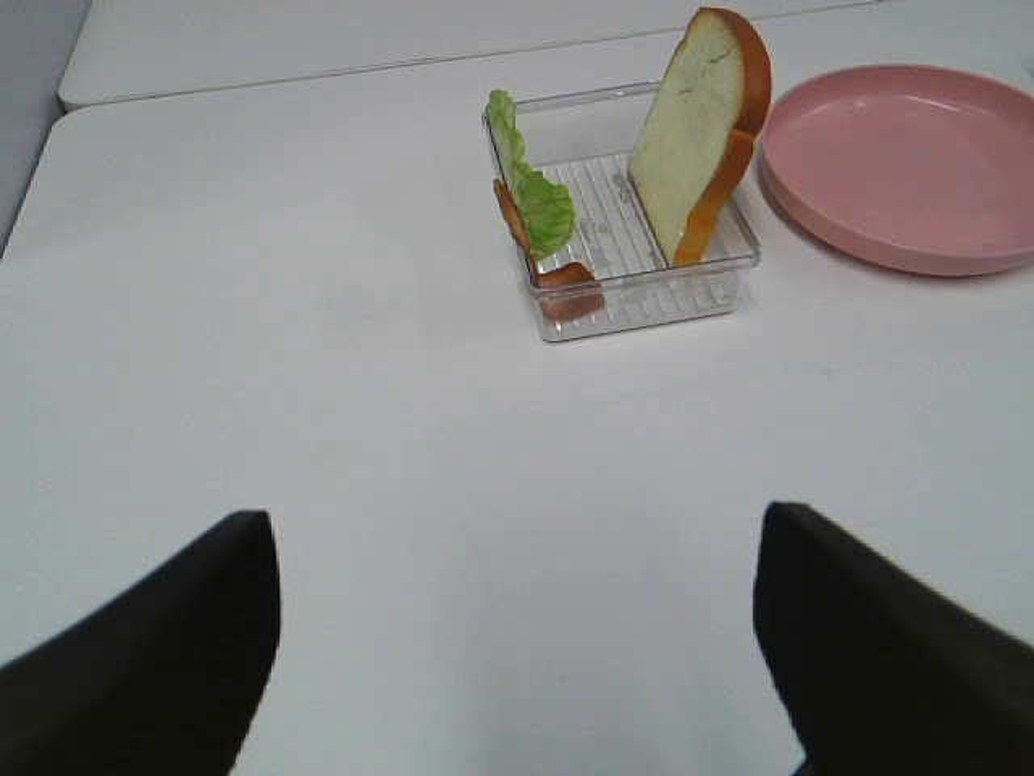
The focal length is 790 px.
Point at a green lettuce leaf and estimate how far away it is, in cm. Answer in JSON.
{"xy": [543, 201], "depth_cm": 54.9}
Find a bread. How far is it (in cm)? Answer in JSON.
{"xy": [695, 146], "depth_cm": 47.5}
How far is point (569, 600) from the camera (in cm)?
37.1
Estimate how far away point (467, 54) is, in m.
0.698
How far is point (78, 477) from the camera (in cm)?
42.8
